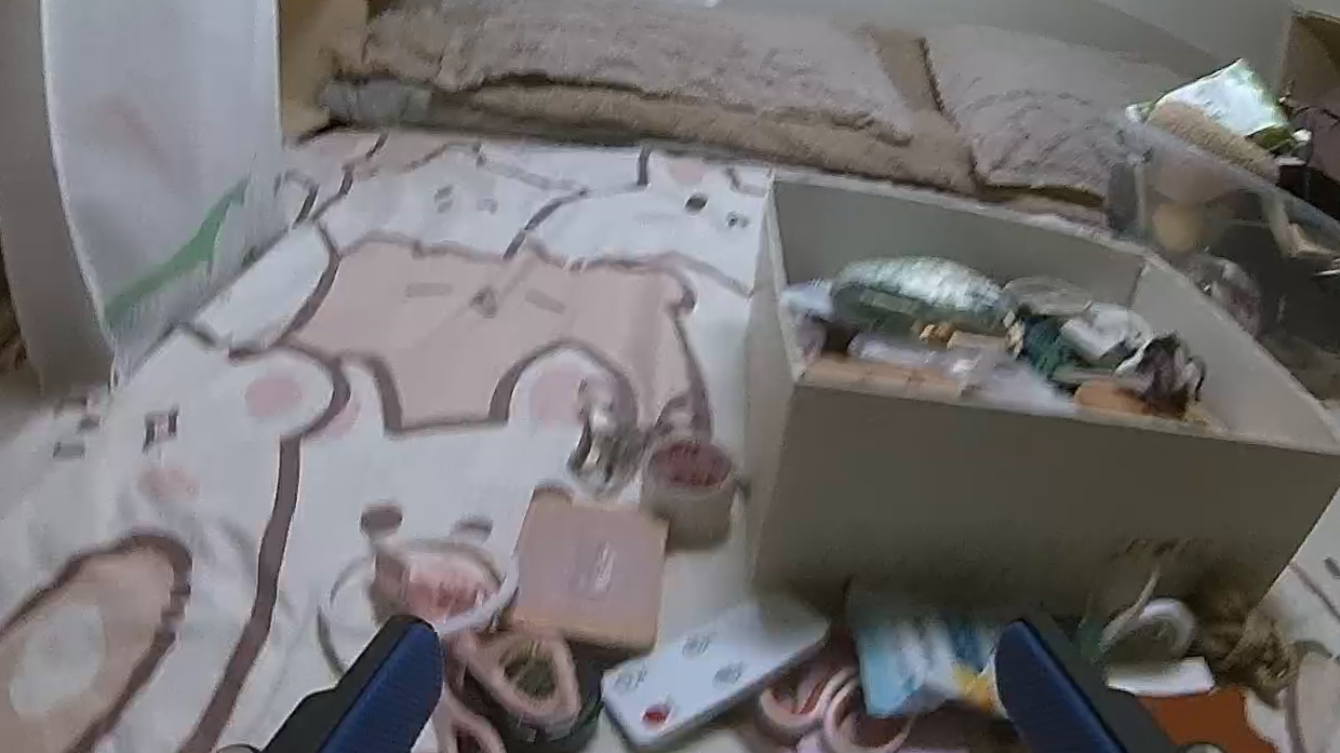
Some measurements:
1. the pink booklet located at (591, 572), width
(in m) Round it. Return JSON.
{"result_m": 0.06}
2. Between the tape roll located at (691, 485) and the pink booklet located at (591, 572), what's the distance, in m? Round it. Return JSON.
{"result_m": 0.06}
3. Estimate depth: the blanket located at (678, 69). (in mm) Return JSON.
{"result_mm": 815}
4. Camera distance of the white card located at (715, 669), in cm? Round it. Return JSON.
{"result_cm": 23}
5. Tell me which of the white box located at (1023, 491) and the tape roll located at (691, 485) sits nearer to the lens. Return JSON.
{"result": "white box"}
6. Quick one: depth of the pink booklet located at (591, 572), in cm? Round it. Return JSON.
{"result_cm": 26}
